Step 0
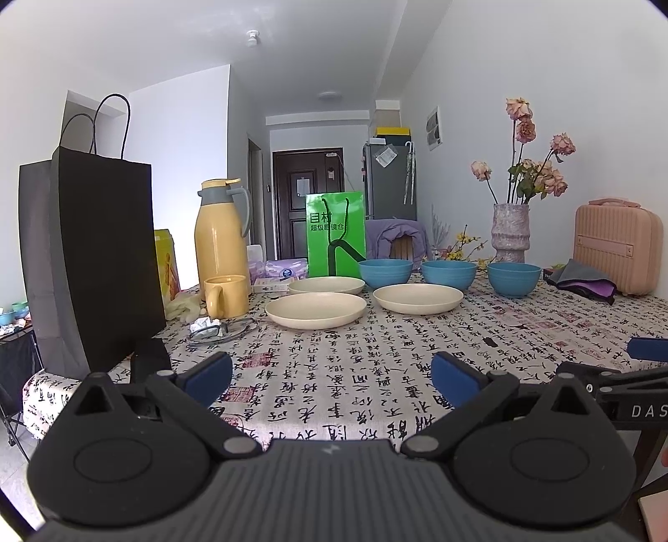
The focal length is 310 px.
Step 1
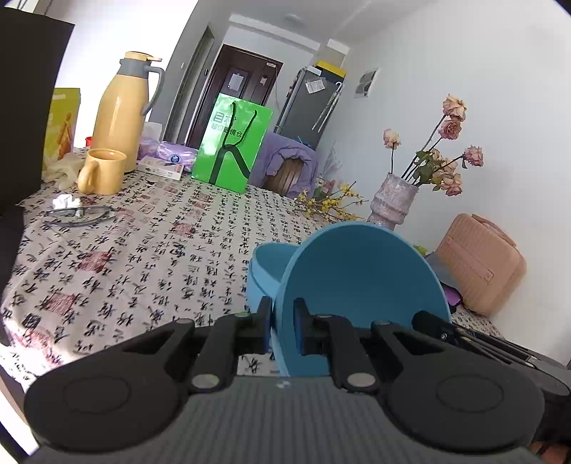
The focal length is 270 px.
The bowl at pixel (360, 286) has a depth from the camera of 20.9 centimeters.
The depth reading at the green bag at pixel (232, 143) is 74.9 centimeters.
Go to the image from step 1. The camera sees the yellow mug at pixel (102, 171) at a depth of 43.4 centimeters.
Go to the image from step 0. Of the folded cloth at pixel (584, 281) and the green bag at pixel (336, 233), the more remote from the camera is the green bag.
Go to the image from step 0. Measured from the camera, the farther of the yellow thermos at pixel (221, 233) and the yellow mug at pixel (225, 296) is the yellow thermos.
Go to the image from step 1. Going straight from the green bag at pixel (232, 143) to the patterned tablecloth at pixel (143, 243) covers 46.9 centimeters.
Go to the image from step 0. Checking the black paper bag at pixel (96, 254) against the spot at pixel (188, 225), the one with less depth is the black paper bag at pixel (96, 254).
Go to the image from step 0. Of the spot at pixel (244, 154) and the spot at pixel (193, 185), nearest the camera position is the spot at pixel (193, 185).
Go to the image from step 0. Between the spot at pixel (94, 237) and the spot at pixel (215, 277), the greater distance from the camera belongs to the spot at pixel (215, 277).
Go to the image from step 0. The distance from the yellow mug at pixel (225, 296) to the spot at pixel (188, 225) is 278.1 centimeters.
